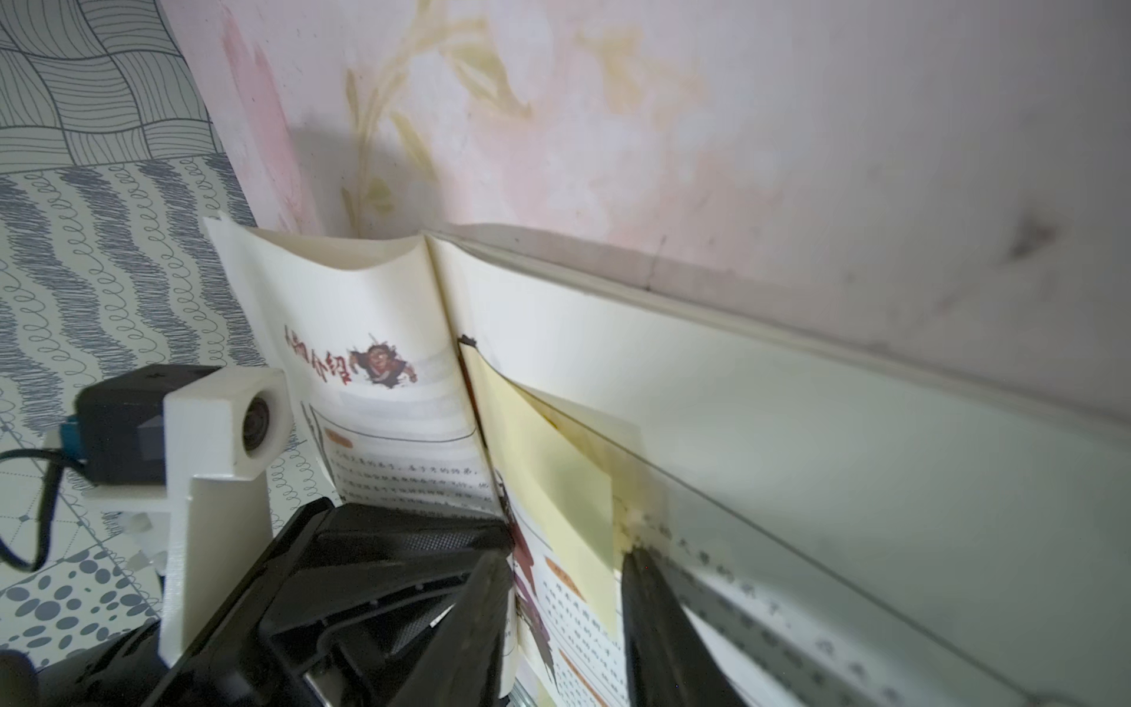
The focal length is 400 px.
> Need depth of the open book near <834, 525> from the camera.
6.3cm
